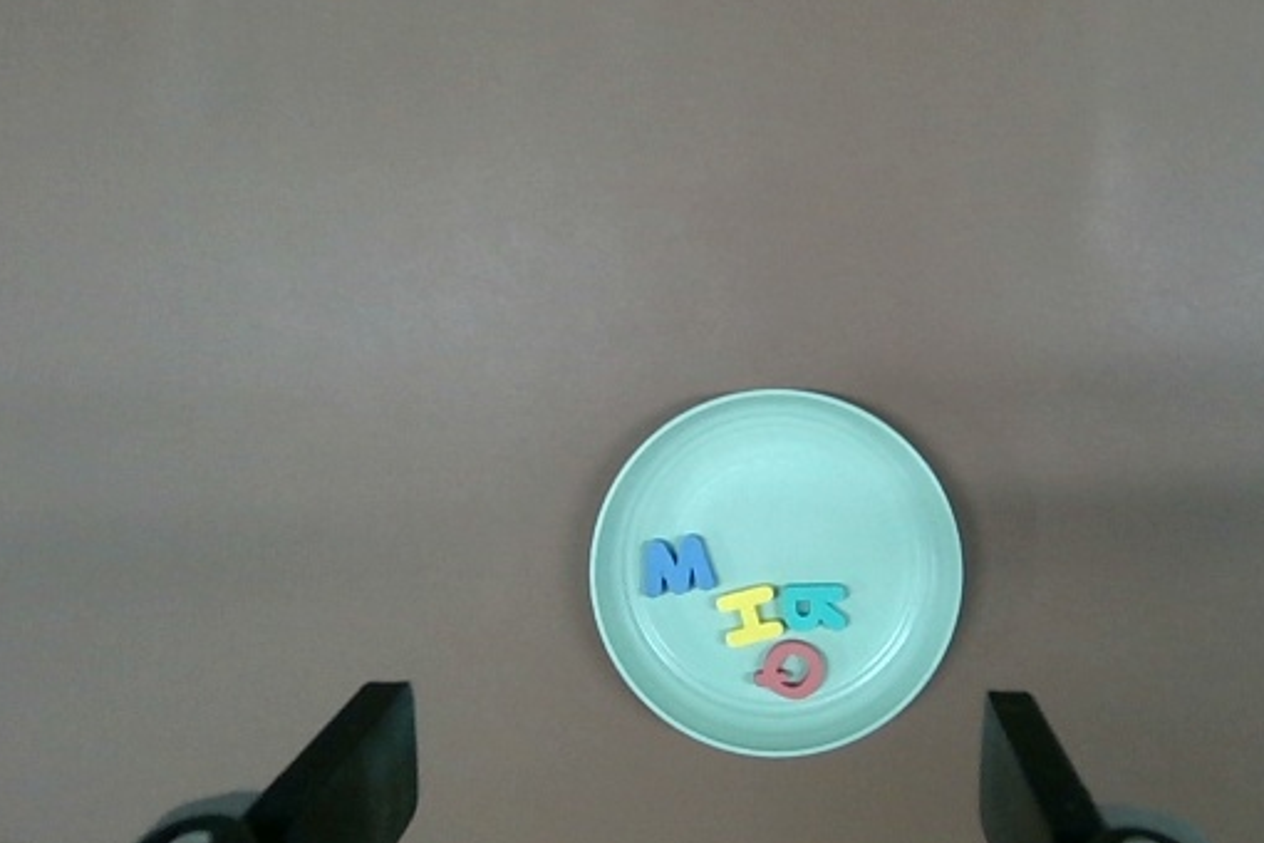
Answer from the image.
Please check if the mint green plate's width goes beyond 12 cm. (Y/N) Y
Tell me how far into the scene the mint green plate sits, measured from the camera. Reply in plain English. The camera is separated from the mint green plate by 53.2 cm.
